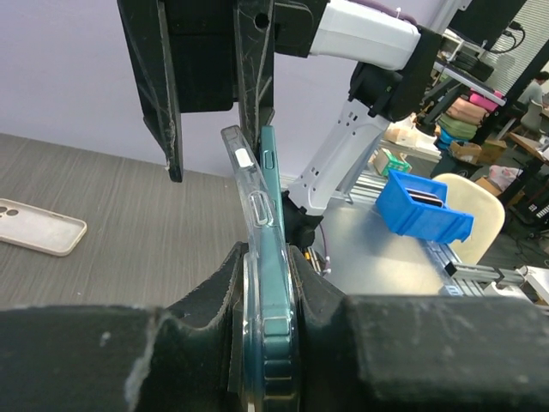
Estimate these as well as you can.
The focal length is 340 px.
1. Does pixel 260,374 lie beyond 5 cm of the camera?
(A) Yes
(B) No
A
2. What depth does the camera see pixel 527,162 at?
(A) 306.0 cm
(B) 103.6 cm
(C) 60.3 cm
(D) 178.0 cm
A
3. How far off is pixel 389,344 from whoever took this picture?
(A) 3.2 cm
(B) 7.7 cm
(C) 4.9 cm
A
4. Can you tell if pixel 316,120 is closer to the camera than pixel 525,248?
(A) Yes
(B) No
A
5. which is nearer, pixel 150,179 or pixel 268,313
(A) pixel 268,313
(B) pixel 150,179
A
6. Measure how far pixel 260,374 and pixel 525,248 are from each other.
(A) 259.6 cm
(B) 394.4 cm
B
